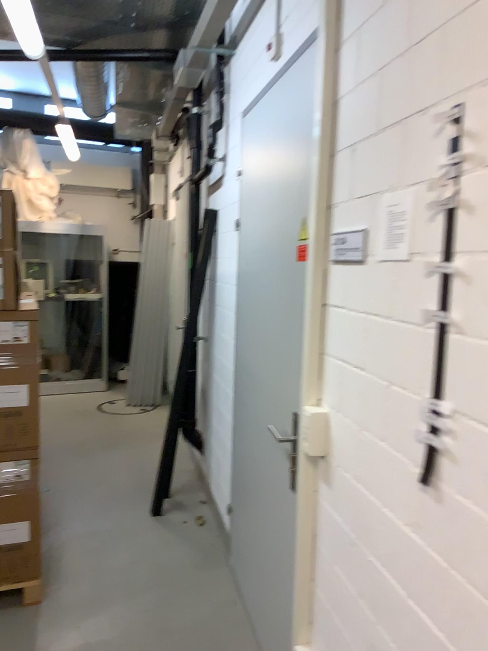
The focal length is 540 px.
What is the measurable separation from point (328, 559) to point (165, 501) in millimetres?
2127

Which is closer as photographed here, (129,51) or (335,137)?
(335,137)

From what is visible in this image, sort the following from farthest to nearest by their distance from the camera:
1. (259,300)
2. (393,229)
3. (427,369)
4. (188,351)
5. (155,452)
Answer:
(155,452) > (188,351) > (259,300) > (393,229) > (427,369)

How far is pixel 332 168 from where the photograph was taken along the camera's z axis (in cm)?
160

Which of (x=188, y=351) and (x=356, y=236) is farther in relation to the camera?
(x=188, y=351)

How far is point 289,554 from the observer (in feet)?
6.22

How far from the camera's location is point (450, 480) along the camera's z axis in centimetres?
103

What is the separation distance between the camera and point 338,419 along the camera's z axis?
155 cm

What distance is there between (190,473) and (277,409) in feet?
6.86

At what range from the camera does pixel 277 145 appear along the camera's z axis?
2.08m

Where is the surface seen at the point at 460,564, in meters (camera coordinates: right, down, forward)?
(0.40, 0.46, 1.00)

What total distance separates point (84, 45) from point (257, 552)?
315 centimetres

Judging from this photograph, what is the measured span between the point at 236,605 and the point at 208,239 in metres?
2.09

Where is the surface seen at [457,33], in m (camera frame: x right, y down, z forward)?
(0.40, -0.53, 1.01)

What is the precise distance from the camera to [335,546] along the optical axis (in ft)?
5.09

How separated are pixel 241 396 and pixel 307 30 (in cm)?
161

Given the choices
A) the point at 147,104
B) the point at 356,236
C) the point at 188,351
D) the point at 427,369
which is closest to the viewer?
the point at 427,369

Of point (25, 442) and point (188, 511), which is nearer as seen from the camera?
point (25, 442)

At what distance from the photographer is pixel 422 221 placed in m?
1.12

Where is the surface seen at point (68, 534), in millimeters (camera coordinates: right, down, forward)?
(-1002, 1238, 3105)

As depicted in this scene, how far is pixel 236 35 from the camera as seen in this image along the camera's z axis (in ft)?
8.77

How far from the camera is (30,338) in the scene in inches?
94.7

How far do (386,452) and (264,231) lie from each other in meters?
1.21
